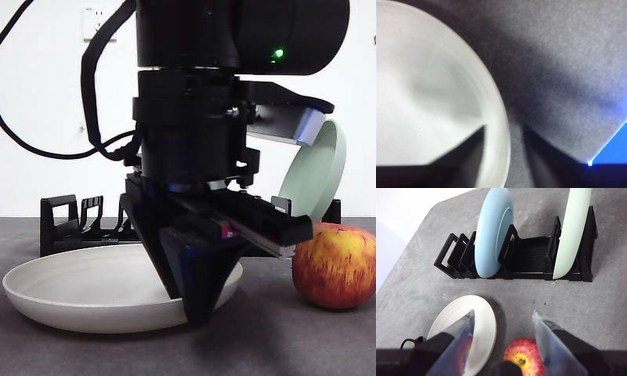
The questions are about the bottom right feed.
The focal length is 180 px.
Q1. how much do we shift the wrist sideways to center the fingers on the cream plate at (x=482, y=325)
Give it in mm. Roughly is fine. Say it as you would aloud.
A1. Fifty-one millimetres left.

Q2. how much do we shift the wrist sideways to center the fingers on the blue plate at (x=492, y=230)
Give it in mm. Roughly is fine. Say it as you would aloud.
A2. Twenty millimetres left.

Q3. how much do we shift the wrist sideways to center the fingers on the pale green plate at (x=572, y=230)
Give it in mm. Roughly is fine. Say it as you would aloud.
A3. Eighty-six millimetres right.

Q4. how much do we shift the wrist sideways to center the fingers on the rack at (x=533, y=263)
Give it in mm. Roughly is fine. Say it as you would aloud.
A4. Seventy millimetres right.

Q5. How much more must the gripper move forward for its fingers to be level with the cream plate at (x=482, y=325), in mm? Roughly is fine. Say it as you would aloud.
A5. Two hundred twenty-six millimetres.

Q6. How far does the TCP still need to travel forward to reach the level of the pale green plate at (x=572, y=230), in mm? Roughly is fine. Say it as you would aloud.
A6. One hundred nineteen millimetres.

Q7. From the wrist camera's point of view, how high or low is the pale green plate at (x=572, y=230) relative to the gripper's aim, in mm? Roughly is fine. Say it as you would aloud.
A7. Fifty-one millimetres up.

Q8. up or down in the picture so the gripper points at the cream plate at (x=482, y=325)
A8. Down.

